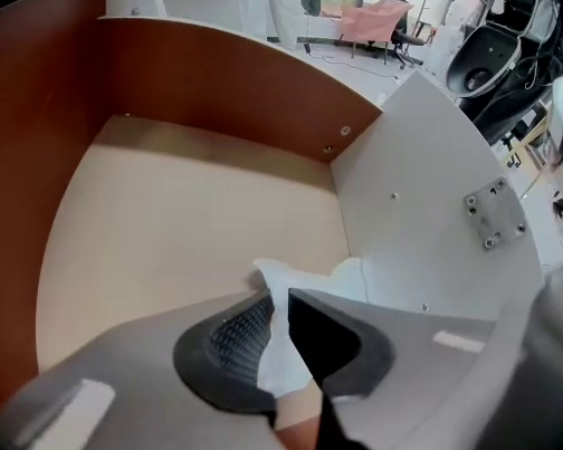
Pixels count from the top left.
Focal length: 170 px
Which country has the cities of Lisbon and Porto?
Portugal
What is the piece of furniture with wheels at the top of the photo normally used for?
Sitting on
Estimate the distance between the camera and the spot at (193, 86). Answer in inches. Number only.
4.3
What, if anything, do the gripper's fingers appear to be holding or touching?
They seem to be at a thin white piece of cloth or paper.
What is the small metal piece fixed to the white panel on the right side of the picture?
A metal plate with screws
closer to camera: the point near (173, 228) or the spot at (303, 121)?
point near (173, 228)
